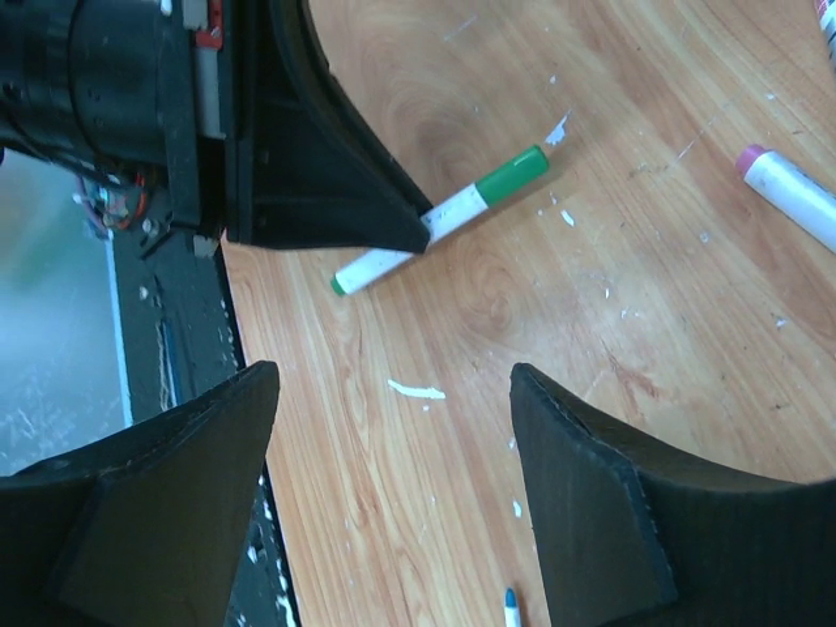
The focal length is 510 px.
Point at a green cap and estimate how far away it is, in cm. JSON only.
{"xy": [529, 163], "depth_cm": 20.8}
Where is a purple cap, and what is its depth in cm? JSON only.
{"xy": [753, 150], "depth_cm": 17.6}
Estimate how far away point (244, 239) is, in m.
0.206
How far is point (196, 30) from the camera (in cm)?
14.8
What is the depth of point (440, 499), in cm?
23.0
